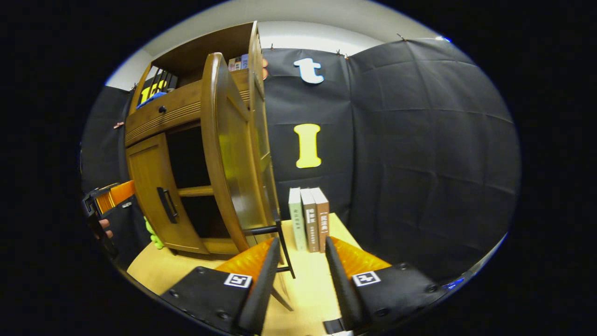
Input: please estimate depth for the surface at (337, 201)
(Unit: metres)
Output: 1.021 metres
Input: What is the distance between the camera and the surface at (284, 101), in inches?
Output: 33.3 inches
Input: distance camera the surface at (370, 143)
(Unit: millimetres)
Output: 864 millimetres
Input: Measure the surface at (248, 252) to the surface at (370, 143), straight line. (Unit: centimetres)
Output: 95.0 centimetres
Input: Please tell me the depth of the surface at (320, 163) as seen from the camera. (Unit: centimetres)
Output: 95.5 centimetres
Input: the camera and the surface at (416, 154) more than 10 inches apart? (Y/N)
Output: Y
